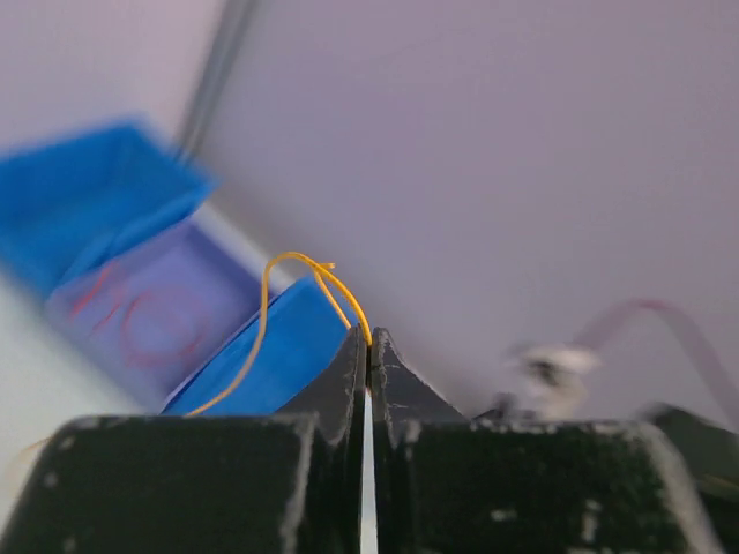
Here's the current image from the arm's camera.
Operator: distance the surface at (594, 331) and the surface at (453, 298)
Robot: Just about 218 mm.
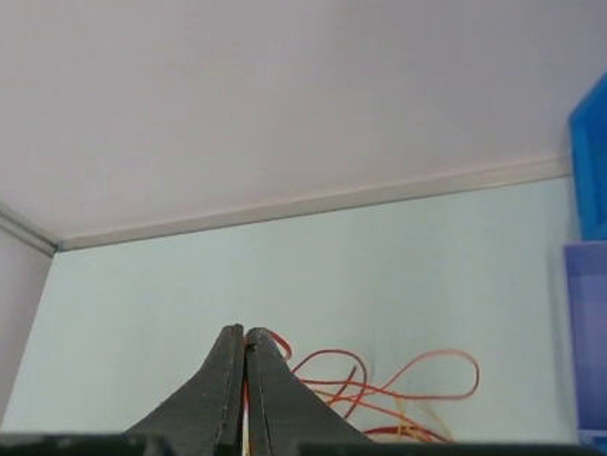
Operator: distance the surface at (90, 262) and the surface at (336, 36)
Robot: Just about 582 mm.
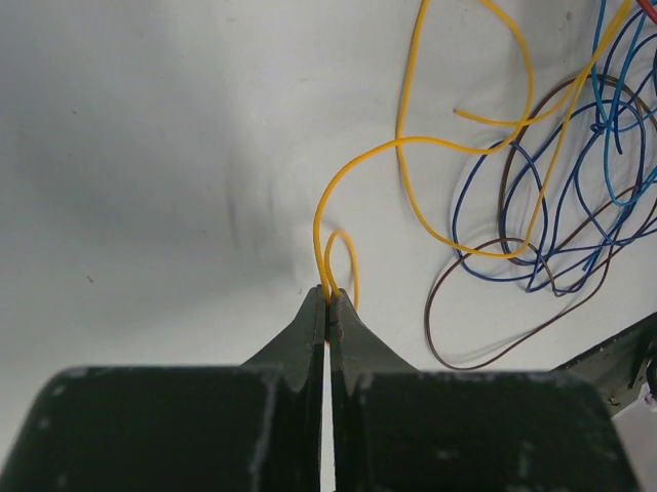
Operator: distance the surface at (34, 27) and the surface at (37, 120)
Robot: Just about 22 mm.
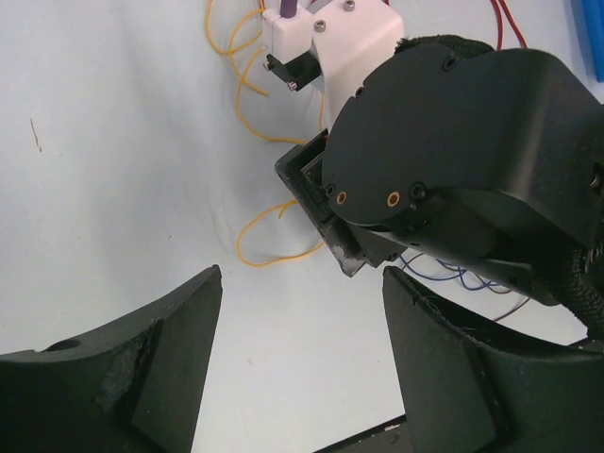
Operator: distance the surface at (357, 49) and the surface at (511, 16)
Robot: Just about 327 mm.
